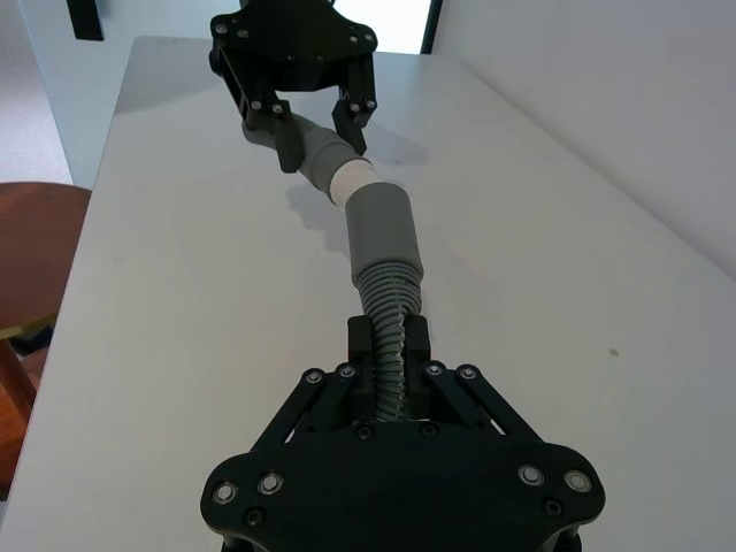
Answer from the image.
Query: For this image, determine the depth of the spot at (178, 54).
Result: 65.4 centimeters
Query: For this image, determine the depth of the spot at (603, 380).
Result: 30.0 centimeters
Query: For this image, determine the depth of the spot at (35, 529).
Result: 20.0 centimeters
Query: For this image, determine the depth of the spot at (569, 524).
Result: 9.8 centimeters
Query: For this image, determine the depth of the spot at (662, 368).
Result: 31.1 centimeters
Query: For this image, determine the depth of the spot at (690, 323).
Result: 34.6 centimeters
Query: Can you tell how far the spot at (337, 436) is from the camera?
Result: 12.0 centimeters
Query: The spot at (337, 436) to the spot at (662, 368), how far?
Result: 28.6 centimeters
